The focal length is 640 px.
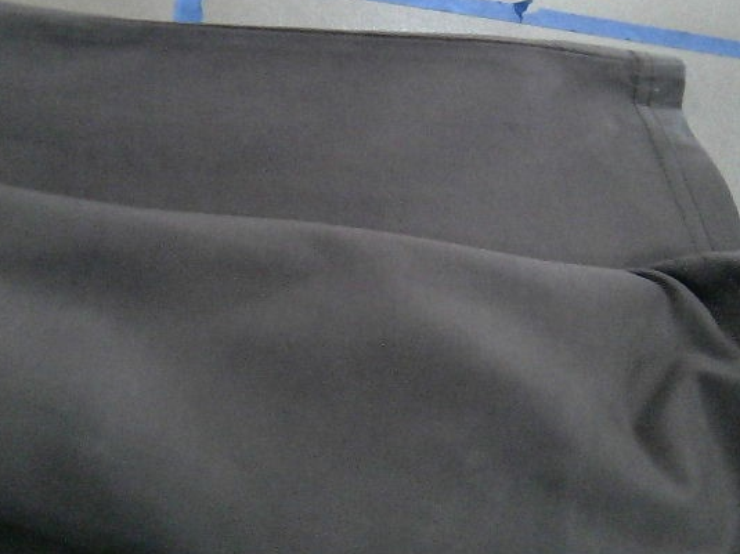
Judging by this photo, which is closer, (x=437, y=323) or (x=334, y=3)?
(x=437, y=323)

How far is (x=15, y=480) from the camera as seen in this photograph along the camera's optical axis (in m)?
0.159

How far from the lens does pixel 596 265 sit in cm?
21.2

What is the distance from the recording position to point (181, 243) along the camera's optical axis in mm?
190

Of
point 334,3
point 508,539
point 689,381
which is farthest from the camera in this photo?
point 334,3

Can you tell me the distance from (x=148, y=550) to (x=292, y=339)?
0.219 feet

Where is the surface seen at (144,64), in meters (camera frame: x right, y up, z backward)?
(-0.072, 0.068, -0.201)

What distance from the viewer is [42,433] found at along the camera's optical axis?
6.39 inches

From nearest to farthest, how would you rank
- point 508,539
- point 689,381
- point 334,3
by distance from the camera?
point 508,539 → point 689,381 → point 334,3

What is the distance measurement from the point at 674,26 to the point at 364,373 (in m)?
0.208

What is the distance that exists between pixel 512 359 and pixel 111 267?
12.1 cm

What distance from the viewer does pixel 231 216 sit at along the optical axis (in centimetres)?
19.0

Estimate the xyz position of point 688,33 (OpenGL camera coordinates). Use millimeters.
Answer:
(136, 105, -276)

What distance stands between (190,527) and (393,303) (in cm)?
8.3

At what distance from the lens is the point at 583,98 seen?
0.789 feet

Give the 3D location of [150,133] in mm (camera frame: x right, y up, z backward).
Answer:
(-67, 44, -192)

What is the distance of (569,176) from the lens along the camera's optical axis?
22.4 cm

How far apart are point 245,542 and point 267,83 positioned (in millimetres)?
139

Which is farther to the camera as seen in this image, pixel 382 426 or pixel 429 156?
pixel 429 156

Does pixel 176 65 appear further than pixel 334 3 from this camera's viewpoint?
No

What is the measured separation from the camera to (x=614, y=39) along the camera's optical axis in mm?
264

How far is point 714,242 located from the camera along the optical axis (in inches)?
8.86

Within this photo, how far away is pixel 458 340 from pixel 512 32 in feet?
0.442
